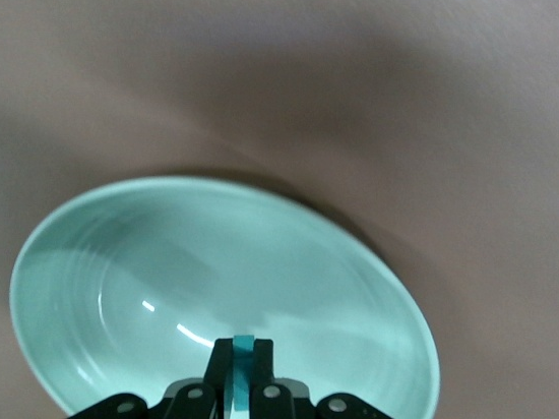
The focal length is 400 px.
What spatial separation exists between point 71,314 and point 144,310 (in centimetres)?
3.8

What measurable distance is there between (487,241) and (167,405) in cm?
13.2

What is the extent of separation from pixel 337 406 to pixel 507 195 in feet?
0.328

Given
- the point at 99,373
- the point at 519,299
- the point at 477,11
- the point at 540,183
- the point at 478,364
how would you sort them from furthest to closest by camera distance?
the point at 99,373, the point at 478,364, the point at 519,299, the point at 540,183, the point at 477,11

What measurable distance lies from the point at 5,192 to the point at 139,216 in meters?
0.074

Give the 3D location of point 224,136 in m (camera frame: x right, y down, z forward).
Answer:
(-0.022, -0.028, 0.153)

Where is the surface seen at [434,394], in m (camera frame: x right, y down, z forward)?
(0.064, 0.077, 0.164)

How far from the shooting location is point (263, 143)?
0.152 meters

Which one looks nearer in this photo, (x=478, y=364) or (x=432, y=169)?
(x=432, y=169)

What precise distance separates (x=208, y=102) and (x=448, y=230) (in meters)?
0.106

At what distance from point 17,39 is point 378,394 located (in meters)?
0.220

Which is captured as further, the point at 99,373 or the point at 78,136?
the point at 99,373

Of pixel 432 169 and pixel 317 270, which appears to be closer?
pixel 432 169

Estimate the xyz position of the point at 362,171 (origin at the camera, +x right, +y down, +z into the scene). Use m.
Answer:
(0.032, -0.015, 0.152)

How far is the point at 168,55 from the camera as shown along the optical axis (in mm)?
141

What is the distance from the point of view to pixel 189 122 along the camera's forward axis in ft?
0.499

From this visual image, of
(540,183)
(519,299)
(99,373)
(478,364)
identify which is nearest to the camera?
(540,183)

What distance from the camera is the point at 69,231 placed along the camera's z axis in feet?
0.532

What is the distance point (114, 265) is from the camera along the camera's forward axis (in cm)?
18.3

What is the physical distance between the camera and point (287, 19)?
131 mm

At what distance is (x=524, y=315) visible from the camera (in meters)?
0.173

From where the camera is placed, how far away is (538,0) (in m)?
0.119

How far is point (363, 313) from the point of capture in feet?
0.574
